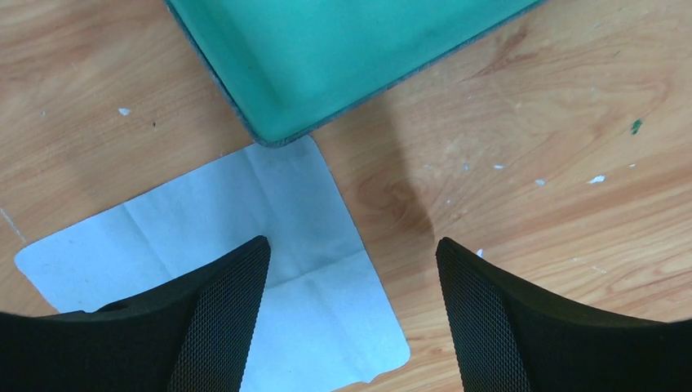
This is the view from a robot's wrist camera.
Prompt: Tell me the along-axis distance from the gripper's tips to the pale blue cloth at pixel (221, 212). Use millimetres.
Response: 7 millimetres

Prompt: how much distance between gripper fingers and the teal tray at pixel (343, 57)
Use millimetres.
Response: 73 millimetres

Prompt: left or right to line up w/ the pale blue cloth at pixel (221, 212)?
Response: Left

